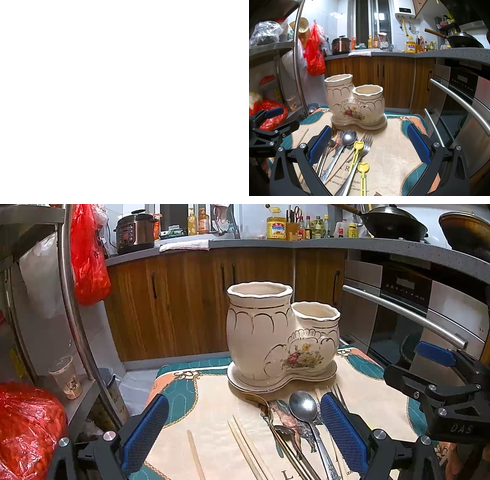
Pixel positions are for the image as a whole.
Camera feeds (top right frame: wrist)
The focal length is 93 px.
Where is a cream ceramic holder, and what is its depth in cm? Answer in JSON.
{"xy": [354, 102], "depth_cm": 23.6}
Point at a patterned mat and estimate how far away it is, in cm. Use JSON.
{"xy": [396, 144], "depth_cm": 21.0}
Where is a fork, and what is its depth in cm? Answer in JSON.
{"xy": [366, 144], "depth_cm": 21.7}
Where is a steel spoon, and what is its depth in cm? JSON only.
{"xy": [348, 137], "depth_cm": 22.7}
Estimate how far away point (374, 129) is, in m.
0.27
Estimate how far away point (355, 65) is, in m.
1.06
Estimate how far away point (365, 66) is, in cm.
104.3
